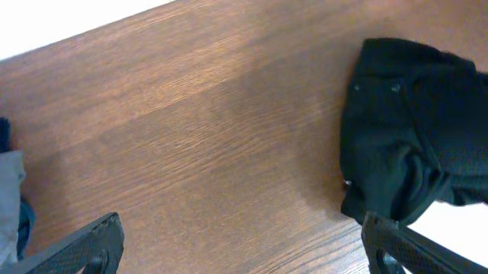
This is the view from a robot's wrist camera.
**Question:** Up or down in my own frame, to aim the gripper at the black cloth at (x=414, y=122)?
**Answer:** For pointing at the black cloth at (x=414, y=122), the required vertical shift in the gripper frame is down.

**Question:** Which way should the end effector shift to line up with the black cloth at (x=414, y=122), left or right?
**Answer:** For alignment with the black cloth at (x=414, y=122), the direction of travel is right.

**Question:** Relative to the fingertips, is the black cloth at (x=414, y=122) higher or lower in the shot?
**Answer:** The black cloth at (x=414, y=122) is higher in the shot.

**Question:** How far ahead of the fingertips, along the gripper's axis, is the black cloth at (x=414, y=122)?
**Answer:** Only counting the approach direction, the black cloth at (x=414, y=122) is forward of the fingertip plane by 18.3 cm.

